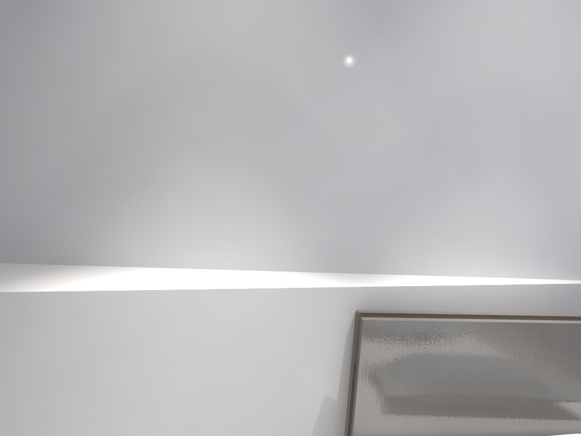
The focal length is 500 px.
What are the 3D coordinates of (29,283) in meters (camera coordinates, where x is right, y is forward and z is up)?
(-0.74, 1.42, -0.18)

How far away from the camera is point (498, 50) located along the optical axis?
64.9 inches

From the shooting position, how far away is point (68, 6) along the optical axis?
1451 millimetres

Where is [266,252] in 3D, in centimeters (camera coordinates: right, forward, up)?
(-8, 168, -11)

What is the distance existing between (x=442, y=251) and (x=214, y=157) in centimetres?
85

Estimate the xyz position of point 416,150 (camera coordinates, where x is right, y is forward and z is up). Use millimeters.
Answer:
(419, 1679, 224)

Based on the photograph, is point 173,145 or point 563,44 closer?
point 173,145

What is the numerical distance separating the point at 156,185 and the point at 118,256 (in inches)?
10.3

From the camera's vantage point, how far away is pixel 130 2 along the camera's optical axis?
147 cm

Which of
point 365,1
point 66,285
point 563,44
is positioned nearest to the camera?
point 66,285

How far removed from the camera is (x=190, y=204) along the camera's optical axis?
161 cm

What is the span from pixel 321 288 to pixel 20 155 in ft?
3.28

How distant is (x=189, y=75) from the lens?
5.03 ft

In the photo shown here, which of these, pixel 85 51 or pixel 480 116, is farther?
pixel 480 116

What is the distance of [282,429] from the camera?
1640 millimetres

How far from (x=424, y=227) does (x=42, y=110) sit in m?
1.27

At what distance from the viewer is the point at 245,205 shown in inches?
64.5

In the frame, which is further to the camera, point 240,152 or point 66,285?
point 240,152

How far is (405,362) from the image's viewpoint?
5.18 ft

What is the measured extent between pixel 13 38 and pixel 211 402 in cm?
122

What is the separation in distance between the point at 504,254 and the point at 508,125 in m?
0.46

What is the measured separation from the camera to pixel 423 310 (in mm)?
1680

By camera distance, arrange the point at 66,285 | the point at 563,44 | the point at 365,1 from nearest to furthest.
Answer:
the point at 66,285 < the point at 365,1 < the point at 563,44
